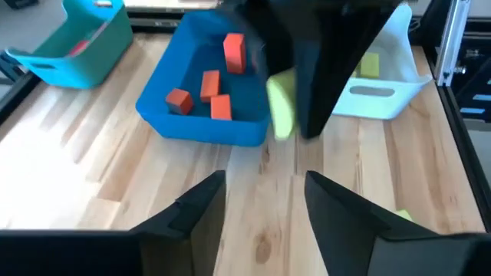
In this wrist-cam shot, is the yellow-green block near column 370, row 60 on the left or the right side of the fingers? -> right
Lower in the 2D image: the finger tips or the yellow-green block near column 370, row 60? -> the finger tips
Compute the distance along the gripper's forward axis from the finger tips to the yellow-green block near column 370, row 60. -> 14.5 in
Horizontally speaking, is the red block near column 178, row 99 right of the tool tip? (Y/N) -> N
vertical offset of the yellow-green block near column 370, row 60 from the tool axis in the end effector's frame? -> up: 1.6 in
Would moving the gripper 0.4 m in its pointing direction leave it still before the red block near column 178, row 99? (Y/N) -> N
